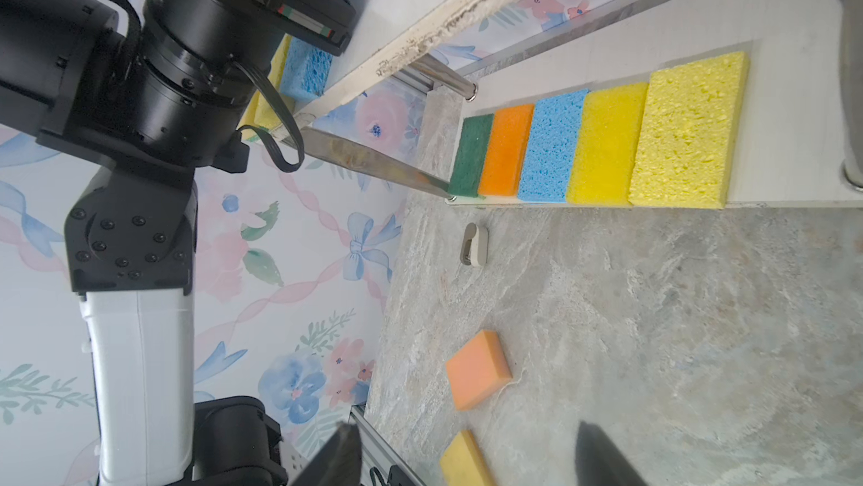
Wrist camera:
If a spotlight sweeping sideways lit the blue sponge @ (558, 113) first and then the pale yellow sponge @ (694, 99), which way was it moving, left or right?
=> Right.
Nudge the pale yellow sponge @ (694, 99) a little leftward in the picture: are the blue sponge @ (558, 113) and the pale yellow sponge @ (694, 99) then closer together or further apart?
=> Closer together.
